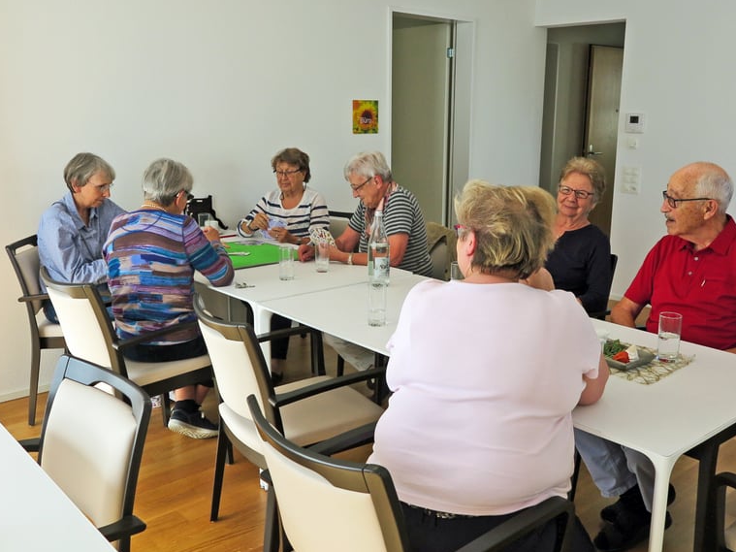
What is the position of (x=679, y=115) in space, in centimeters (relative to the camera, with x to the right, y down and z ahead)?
(227, -117, 516)

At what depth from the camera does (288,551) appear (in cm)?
168

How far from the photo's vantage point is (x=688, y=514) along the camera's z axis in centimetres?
257

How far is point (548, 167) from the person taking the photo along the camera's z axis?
675cm

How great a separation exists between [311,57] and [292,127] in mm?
470

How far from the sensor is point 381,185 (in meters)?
3.54

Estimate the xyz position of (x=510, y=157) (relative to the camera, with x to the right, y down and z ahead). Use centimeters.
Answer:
(121, -101, 606)

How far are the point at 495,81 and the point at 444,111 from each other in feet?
1.52

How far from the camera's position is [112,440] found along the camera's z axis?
158 cm

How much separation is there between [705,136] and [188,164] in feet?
11.7

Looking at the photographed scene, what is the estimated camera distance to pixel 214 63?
13.9 feet

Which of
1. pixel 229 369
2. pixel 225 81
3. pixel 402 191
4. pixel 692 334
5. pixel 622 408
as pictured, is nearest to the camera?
pixel 622 408

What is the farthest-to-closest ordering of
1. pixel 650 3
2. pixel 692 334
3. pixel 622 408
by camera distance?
pixel 650 3
pixel 692 334
pixel 622 408

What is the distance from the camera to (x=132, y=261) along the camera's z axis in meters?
2.86

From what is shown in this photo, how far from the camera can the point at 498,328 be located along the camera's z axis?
1.47m

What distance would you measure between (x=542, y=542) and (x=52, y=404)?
120cm

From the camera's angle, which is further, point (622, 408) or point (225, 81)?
point (225, 81)

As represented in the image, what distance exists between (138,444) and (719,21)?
4.87m

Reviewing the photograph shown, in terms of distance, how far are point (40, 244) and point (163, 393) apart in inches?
39.8

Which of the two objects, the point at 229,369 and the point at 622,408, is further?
the point at 229,369

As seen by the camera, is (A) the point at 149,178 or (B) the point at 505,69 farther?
(B) the point at 505,69

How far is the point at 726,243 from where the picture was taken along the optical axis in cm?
249

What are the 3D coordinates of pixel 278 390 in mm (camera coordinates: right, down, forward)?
(-306, 393, 2490)
